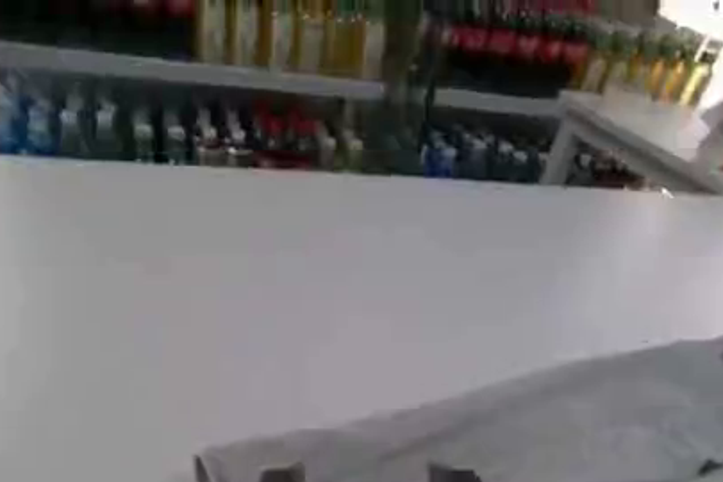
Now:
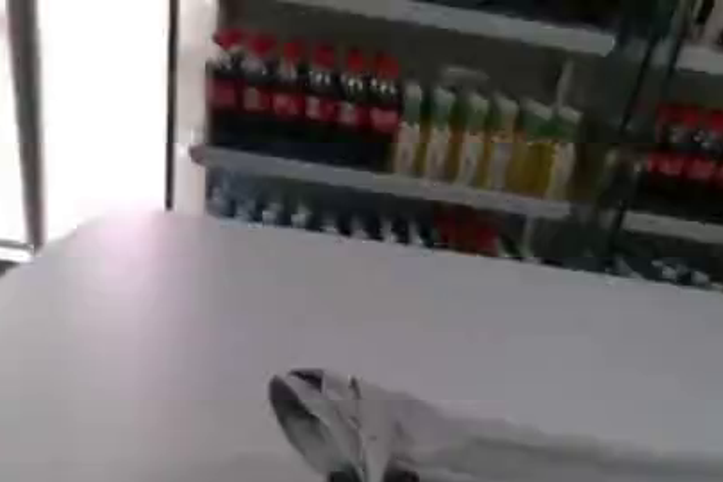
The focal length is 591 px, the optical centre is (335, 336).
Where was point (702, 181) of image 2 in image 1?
[502, 53]
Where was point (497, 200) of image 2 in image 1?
[314, 84]
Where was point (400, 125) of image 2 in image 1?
[202, 6]
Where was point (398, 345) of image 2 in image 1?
[208, 293]
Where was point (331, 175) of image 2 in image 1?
[132, 67]
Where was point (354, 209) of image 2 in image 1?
[165, 101]
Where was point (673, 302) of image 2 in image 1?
[467, 201]
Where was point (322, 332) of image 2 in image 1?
[129, 291]
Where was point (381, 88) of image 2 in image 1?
out of view
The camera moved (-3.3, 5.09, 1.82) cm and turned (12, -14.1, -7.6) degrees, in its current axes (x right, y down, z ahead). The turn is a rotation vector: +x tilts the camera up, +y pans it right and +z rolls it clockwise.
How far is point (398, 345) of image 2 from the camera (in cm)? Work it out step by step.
Match in image 1: (208, 293)
Lens distortion: small
Corrected for the turn = (208, 293) rotated by (-12, 14.1, 7.6) degrees = (354, 411)
Disparity in y = 411 - 345 = 66 px
Pixels from centre = 411 - 336 = 75 px
Depth = (focal length × move down - pixels from centre × move ahead) / disparity = (591 × 5.09 - 75 × 1.82) / 66 = (3008.19 - 136.5) / 66 = 2871.69 / 66 = 43.5 cm
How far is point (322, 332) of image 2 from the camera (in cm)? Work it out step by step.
Match in image 1: (129, 291)
Lens distortion: small
Corrected for the turn = (129, 291) rotated by (-12, 14.1, 7.6) degrees = (281, 398)
Disparity in y = 398 - 332 = 66 px
Pixels from centre = 398 - 336 = 62 px
Depth = (focal length × move down - pixels from centre × move ahead) / disparity = (591 × 5.09 - 62 × 1.82) / 66 = (3008.19 - 112.84) / 66 = 2895.35 / 66 = 43.9 cm
